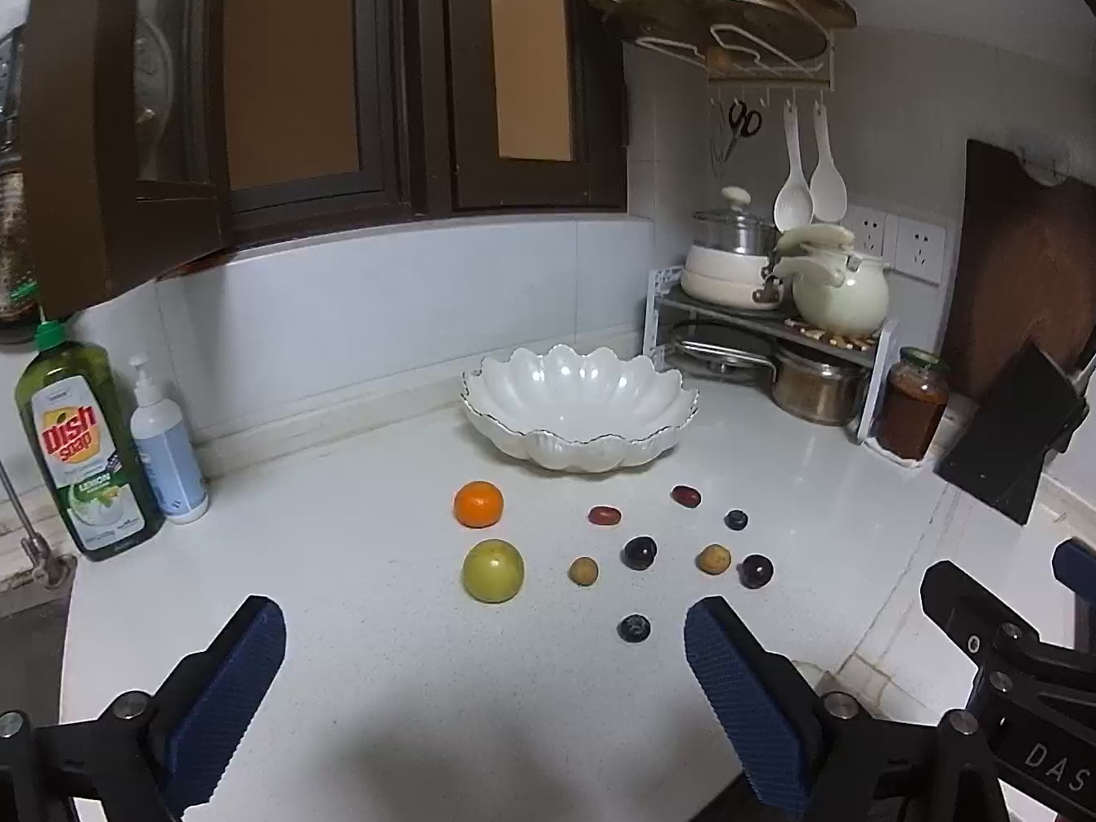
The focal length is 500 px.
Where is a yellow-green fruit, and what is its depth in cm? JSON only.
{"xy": [491, 568], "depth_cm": 37.0}
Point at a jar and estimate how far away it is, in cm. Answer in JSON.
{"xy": [914, 388], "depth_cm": 48.3}
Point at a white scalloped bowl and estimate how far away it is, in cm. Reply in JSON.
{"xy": [564, 410], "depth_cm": 66.3}
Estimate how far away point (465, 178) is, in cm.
65.1
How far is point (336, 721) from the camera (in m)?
0.289
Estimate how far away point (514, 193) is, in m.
0.702
